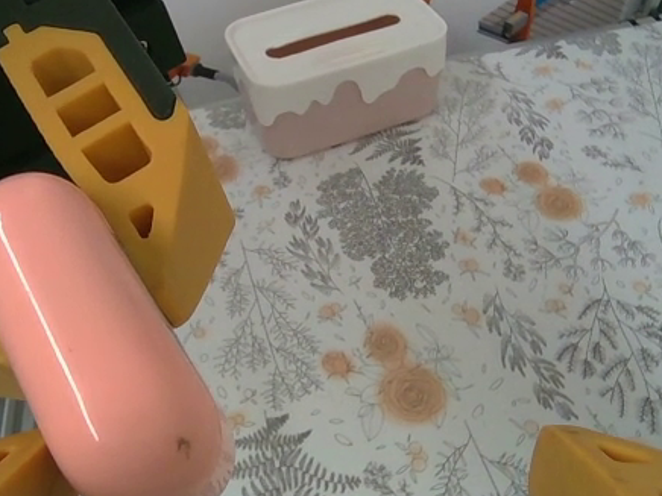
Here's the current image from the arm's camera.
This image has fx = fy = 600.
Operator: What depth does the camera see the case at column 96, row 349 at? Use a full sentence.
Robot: The estimated depth of the case at column 96, row 349 from the camera is 78 mm.
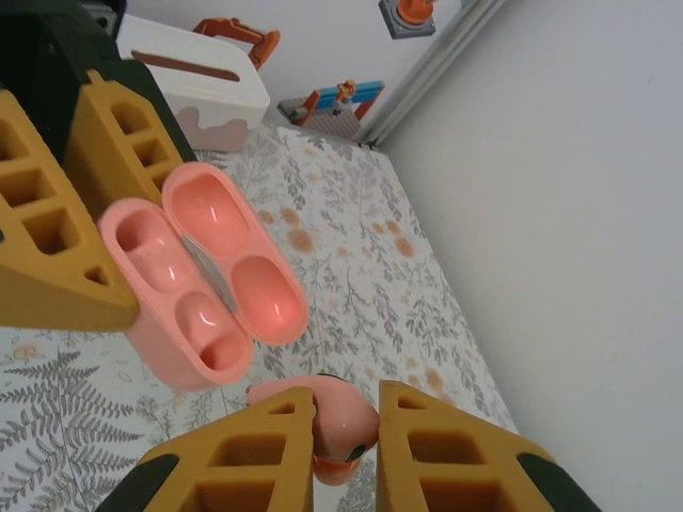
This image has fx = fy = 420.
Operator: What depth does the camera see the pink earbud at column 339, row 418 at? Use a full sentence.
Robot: The estimated depth of the pink earbud at column 339, row 418 from the camera is 83 mm.
